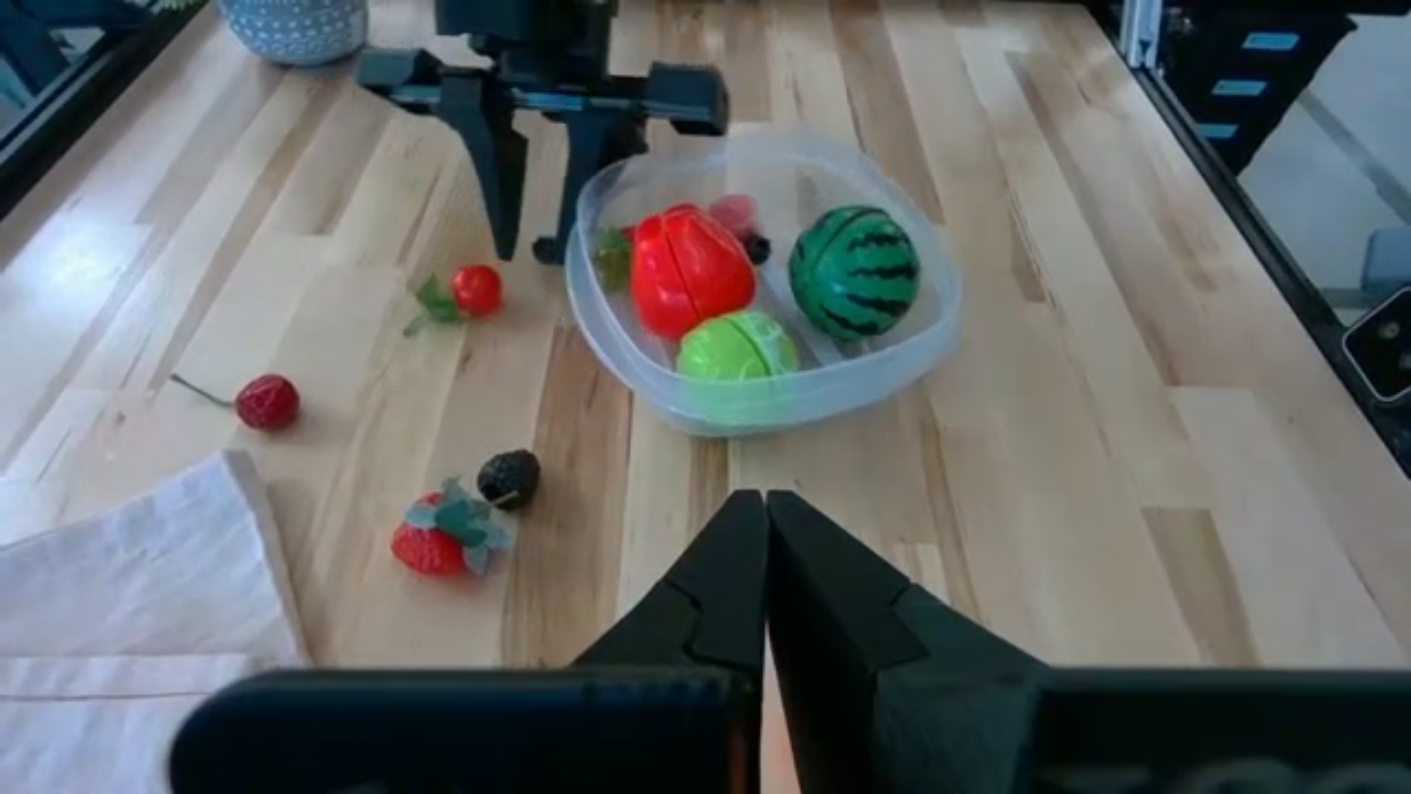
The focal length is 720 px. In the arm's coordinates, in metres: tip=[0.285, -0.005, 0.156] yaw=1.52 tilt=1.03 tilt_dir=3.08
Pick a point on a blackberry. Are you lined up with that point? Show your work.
Blackberry: at (508, 481)
Going straight down, the gripper lands at: (727, 777)
Error right in the picture ≈ -0.089 m
Error up in the picture ≈ 0.106 m
Picture right, in the arm's axes = (cos(yaw), sin(yaw)) = (cos(1.52), sin(1.52)) = (0.051, 0.999)
Picture up, in the arm's axes = (-sin(yaw), cos(yaw)) = (-0.999, 0.051)
Move = error right · picture right + error up · picture up = -0.089 · (0.051, 0.999) + 0.106 · (-0.999, 0.051) = (-0.110, -0.084) m
Target = tip + move = (0.285, -0.005) + (-0.110, -0.084) = (0.175, -0.089) m
Distance to move = √((-0.110)² + (-0.084)²) = 0.138 m
Lined up (within 0.02 m)? 0.138 ≥ 0.02, so no
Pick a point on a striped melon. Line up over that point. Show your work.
Striped melon: at (854, 265)
Going straight down, the gripper lands at: (727, 777)
Error right in the picture ≈ 0.054 m
Error up in the picture ≈ 0.189 m
Picture right, in the arm's axes = (cos(yaw), sin(yaw)) = (cos(1.52), sin(1.52)) = (0.051, 0.999)
Picture up, in the arm's axes = (-sin(yaw), cos(yaw)) = (-0.999, 0.051)
Move = error right · picture right + error up · picture up = 0.054 · (0.051, 0.999) + 0.189 · (-0.999, 0.051) = (-0.186, 0.064) m
Target = tip + move = (0.285, -0.005) + (-0.186, 0.064) = (0.099, 0.059) m
Distance to move = √((-0.186)² + 0.064²) = 0.197 m
Lined up before the move (within 0.02 m)? 0.197 ≥ 0.02, so no
